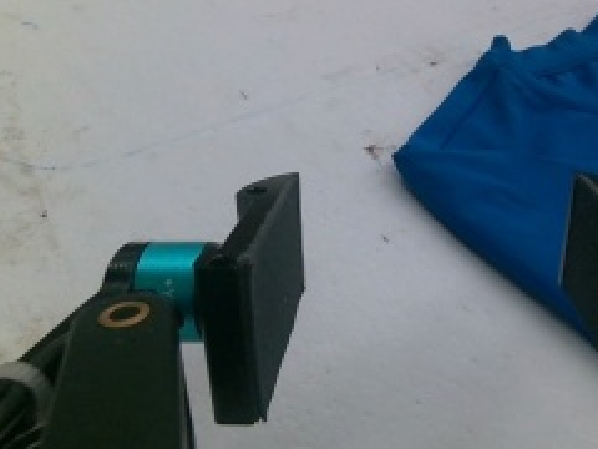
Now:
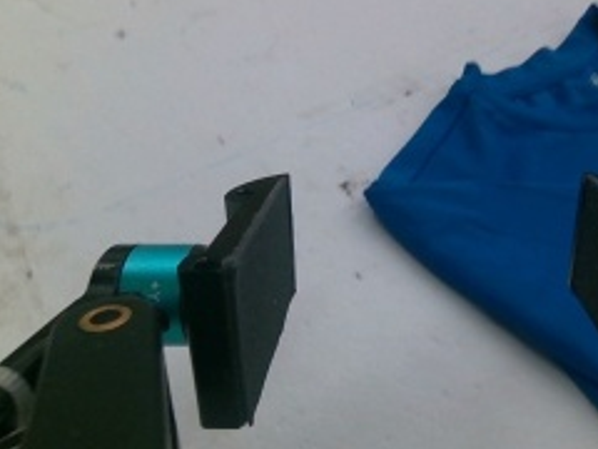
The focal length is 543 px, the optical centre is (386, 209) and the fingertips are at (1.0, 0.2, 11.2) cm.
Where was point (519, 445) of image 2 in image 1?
[549, 415]
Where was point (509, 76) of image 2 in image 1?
[534, 54]
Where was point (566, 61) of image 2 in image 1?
[591, 44]
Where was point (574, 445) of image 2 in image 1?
out of view
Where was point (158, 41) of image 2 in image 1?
out of view
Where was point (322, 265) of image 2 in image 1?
[349, 226]
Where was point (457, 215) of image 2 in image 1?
[487, 184]
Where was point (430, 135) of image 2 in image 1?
[458, 104]
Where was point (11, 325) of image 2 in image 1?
[25, 264]
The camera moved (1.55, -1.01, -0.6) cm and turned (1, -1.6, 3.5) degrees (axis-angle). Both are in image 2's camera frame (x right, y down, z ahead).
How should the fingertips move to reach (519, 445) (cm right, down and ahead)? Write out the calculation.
In image 1: (549, 415)
Lens distortion: small
Without the rotation = (549, 415) rotated by (-1, 1.6, -3.5) degrees = (580, 417)
Shift in x = 580 − 519 = 61 px
Pixels from centre = 580 − 386 = 194 px
Depth = (focal length × move right − pixels from centre × move ahead) / shift = (543 × 1.55 − 194 × (-0.6)) / 61 = (841.65 − (-116.4)) / 61 = 958.05 / 61 = 15.7 cm
Right of the camera = (x − centre x) × depth / focal length = (519 − 386) × 15.7 / 543 = 3.8 cm
Down from the camera = (y − centre y) × depth / focal length = (445 − 209) × 15.7 / 543 = 6.8 cm
From the fingertips = (right, down, depth) − fingertips = (3.8, 6.8, 15.7) − (1.0, 0.2, 11.2) = (2.8, 6.6, 4.5) cm
Would the fingertips close on that exact spot? no
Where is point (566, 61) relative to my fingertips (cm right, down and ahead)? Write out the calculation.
In image 1: (591, 44)
Lens distortion: small
Without the rotation = (591, 44) rotated by (-1, 1.6, -3.5) degrees = (597, 40)
Shift in x = 597 − 566 = 31 px
Pixels from centre = 597 − 386 = 211 px
Depth = (focal length × move right − pixels from centre × move ahead) / shift = (543 × 1.55 − 211 × (-0.6)) / 31 = (841.65 − (-126.6)) / 31 = 968.25 / 31 = 31.2 cm
Right of the camera = (x − centre x) × depth / focal length = (566 − 386) × 31.2 / 543 = 10.3 cm
Down from the camera = (y − centre y) × depth / focal length = (61 − 209) × 31.2 / 543 = -8.5 cm
From the fingertips = (right, down, depth) − fingertips = (10.3, -8.5, 31.2) − (1.0, 0.2, 11.2) = (9.3, -8.7, 20.0) cm
Would the fingertips close on that exact spot? no
